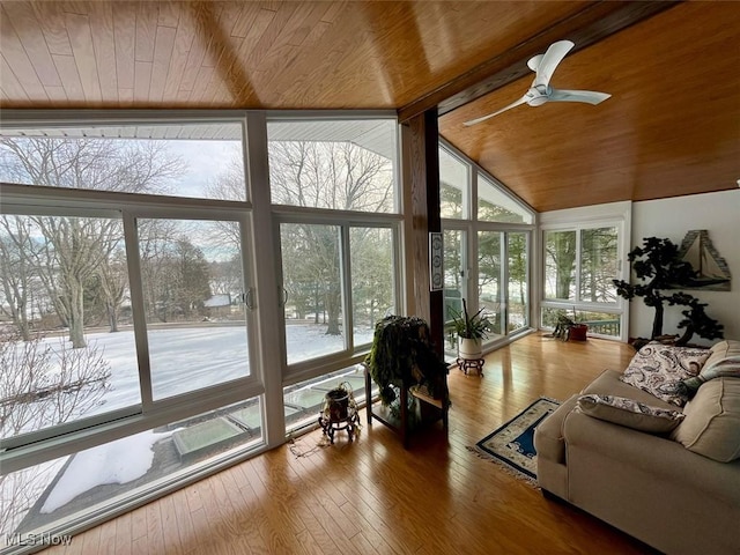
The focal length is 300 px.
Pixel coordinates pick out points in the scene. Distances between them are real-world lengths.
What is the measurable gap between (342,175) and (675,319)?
208 inches

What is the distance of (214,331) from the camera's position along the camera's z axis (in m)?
2.25

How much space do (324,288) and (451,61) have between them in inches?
80.1

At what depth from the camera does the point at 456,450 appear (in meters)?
2.33

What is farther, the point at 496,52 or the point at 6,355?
the point at 496,52

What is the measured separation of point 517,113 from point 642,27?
1.12 metres

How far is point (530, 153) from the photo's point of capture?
3709 millimetres

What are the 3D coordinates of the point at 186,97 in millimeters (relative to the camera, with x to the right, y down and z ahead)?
(-1195, -1172, 1935)

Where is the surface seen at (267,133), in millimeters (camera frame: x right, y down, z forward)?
(-833, -1172, 2416)

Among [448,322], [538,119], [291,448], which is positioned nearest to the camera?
[291,448]

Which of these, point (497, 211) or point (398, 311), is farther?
point (497, 211)

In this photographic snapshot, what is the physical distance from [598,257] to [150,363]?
6.20 m

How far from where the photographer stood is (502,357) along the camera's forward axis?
4285mm

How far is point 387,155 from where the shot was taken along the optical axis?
3209mm

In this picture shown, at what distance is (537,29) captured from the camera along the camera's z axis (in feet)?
6.10

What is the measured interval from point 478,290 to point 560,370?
4.64ft

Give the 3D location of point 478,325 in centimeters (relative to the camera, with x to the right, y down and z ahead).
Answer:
(141, 62, 386)

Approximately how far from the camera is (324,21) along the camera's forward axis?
1.47 metres

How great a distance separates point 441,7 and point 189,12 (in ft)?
3.85

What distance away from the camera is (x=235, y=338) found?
233 centimetres

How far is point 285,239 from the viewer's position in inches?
101

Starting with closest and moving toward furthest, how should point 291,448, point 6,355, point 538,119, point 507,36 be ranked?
point 6,355, point 507,36, point 291,448, point 538,119

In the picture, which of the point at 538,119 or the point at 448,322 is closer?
the point at 538,119
